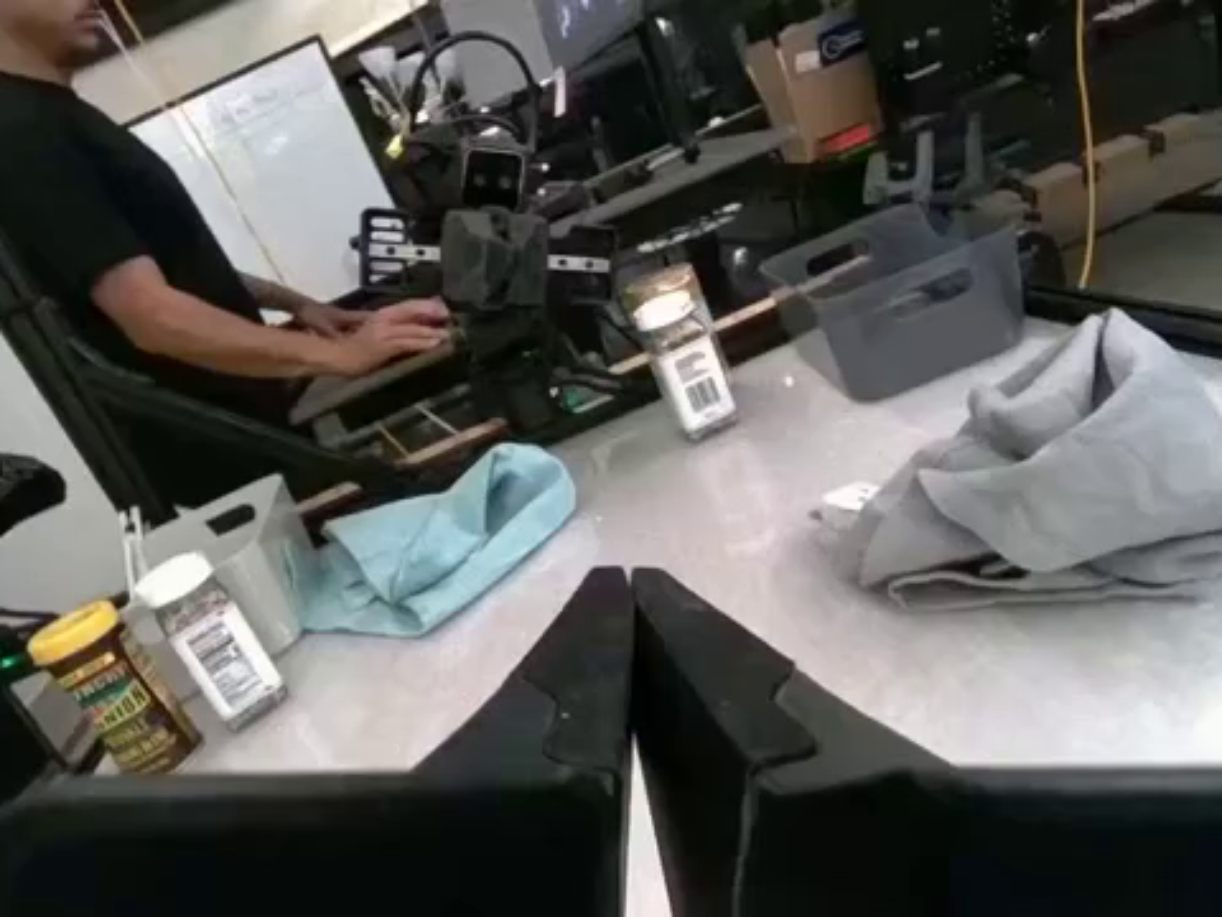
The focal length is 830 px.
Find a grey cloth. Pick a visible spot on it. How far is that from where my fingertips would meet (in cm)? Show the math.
Where the fingertips would meet: pixel (637, 601), depth ~ 10.9 cm
Grey cloth: pixel (1088, 497), depth ~ 29.8 cm
Ahead = object depth - fingertip depth = 29.8 - 10.9 = 18.9 cm
Right of the fingertips ~ 18.3 cm
Down from the fingertips ~ -0.5 cm
Straight-line distance = sqrt(ahead**2 + right**2 + down**2) = sqrt(18.9**2 + 18.3**2 + (-0.5)**2) = 26.3 cm
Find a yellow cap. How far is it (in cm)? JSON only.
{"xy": [87, 625], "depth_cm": 46.9}
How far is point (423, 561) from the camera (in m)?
0.572
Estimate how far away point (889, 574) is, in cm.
36.4
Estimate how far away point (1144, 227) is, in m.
2.898
